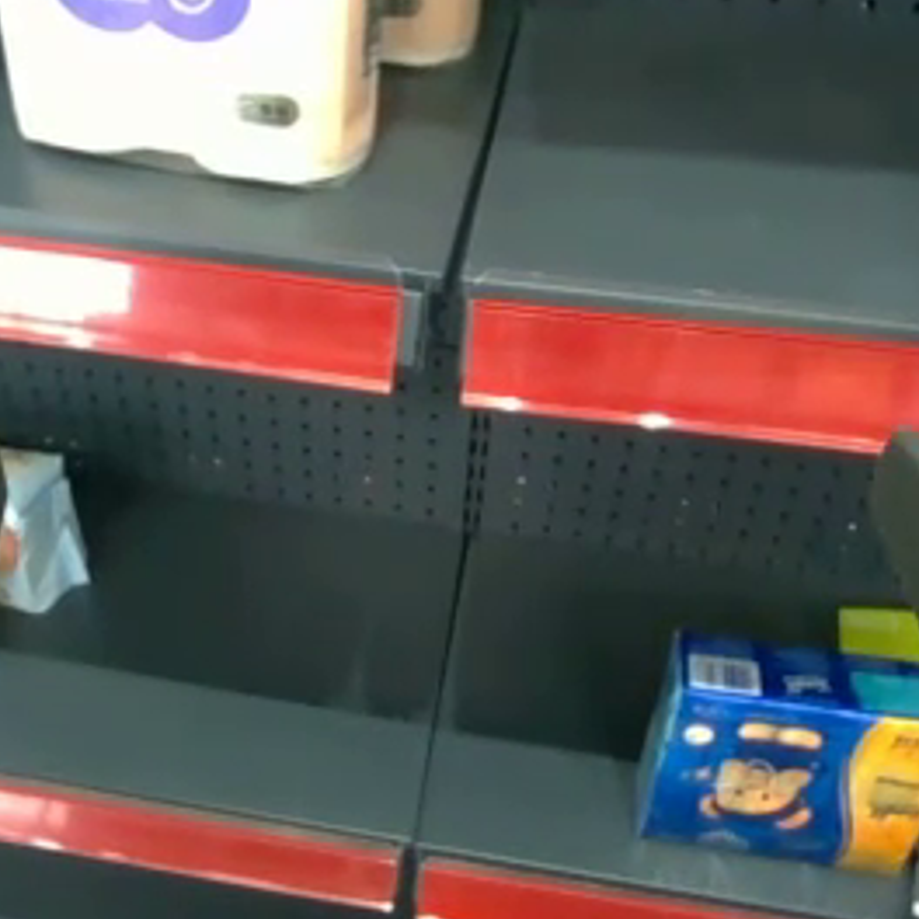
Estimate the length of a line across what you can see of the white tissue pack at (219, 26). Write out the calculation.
Actual size ≈ 14.8 cm
Endpoints: (1, 26), (377, 26)
Apparent size = 377 - 1 = 376 px
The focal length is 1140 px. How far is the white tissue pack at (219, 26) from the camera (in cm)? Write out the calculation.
Depth = focal length · actual size / apparent size = 1140 · 14.8 / 376 = 44.9 cm
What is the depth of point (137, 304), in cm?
42.5
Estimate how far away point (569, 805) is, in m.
0.693
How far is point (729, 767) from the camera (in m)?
0.632
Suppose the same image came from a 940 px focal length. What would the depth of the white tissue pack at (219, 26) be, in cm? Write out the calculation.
Depth = focal length · actual size / apparent size = 940 · 14.8 / 376 = 37.0 cm
